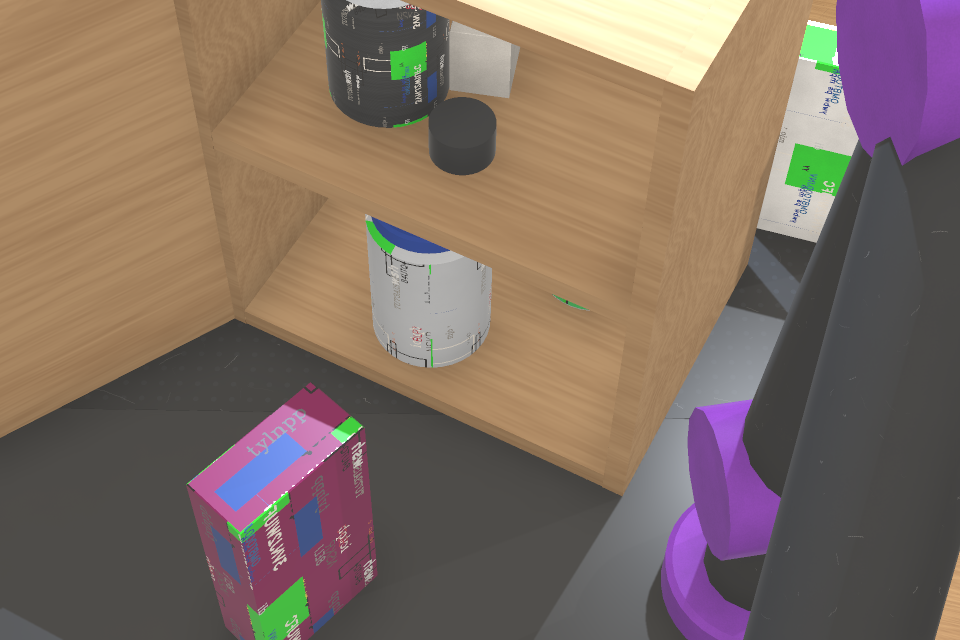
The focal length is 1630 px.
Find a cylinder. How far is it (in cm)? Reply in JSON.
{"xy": [462, 136], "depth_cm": 95.4}
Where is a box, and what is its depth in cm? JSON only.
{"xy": [288, 520], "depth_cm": 88.8}
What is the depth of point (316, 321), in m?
1.14
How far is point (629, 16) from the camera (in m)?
0.78
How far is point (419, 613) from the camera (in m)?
1.03
